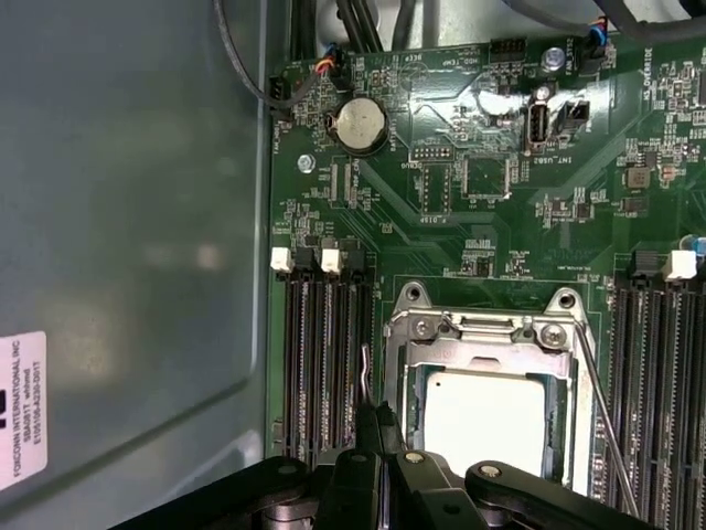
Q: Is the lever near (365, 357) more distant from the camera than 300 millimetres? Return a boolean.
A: False
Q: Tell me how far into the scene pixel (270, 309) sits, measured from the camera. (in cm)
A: 18.7 centimetres or so.
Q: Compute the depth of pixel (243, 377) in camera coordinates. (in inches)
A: Close to 7.0 inches.
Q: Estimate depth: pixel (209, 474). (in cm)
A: Its depth is about 15.7 centimetres.
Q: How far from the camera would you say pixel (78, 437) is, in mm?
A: The depth is 101 millimetres.
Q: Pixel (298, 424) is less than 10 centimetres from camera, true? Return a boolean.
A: False
